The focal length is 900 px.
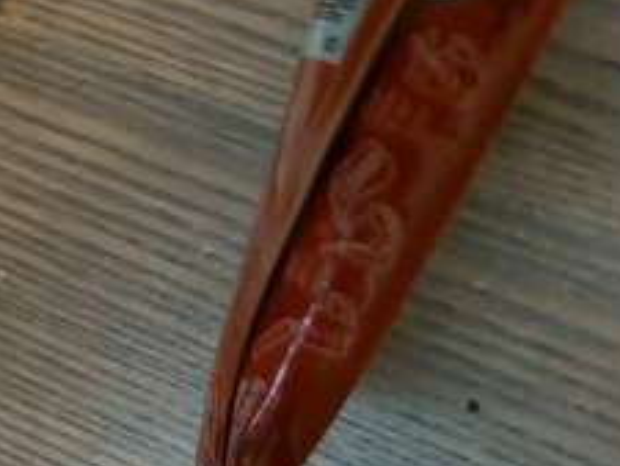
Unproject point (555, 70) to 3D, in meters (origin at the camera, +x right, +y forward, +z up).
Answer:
(0.037, 0.138, 0.025)

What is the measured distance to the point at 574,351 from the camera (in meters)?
0.148

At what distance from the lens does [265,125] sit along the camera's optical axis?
15.1 centimetres

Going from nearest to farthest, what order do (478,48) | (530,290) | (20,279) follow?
(478,48)
(530,290)
(20,279)

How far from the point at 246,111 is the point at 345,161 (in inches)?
3.00

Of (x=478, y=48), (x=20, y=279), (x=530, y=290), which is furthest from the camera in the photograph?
(x=20, y=279)

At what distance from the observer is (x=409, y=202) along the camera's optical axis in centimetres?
7.8

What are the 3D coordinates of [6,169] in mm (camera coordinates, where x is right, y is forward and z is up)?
(-57, 165, 12)

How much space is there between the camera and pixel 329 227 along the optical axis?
0.078 m

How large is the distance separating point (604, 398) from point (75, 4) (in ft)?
0.364

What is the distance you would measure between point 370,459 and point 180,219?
54mm

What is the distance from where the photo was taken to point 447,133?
0.254 feet

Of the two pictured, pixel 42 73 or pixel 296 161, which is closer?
pixel 296 161

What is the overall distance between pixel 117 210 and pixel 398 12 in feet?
0.315

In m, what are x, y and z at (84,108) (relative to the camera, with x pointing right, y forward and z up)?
(-0.041, 0.158, 0.022)

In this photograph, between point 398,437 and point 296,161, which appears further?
point 398,437

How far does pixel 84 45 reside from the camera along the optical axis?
155 millimetres

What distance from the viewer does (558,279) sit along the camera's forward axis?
0.146 m

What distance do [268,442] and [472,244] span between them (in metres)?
0.077

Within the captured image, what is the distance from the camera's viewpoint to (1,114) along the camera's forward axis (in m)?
0.162

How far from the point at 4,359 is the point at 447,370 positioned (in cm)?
8.6

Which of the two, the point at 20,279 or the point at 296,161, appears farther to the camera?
the point at 20,279

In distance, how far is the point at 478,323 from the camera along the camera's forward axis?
15.1cm
